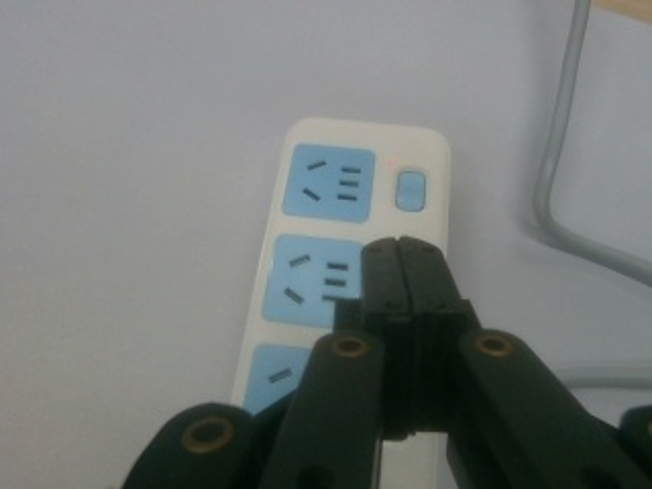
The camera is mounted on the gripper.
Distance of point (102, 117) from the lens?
Roughly 23 centimetres from the viewpoint.
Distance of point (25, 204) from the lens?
Roughly 22 centimetres from the viewpoint.
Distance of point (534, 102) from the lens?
Roughly 22 centimetres from the viewpoint.
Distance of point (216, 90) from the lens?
Roughly 24 centimetres from the viewpoint.
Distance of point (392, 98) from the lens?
Roughly 23 centimetres from the viewpoint.
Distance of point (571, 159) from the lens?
Roughly 21 centimetres from the viewpoint.
